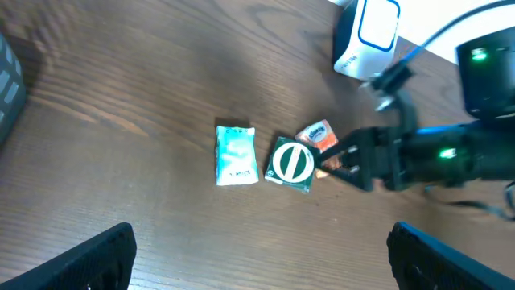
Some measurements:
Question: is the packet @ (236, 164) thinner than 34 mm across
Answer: No.

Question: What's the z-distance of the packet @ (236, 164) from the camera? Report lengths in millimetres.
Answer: Measured from the camera, the packet @ (236, 164) is 333 mm away.

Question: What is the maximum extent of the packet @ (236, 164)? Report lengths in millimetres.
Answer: The estimate for the length of the packet @ (236, 164) is 73 mm.

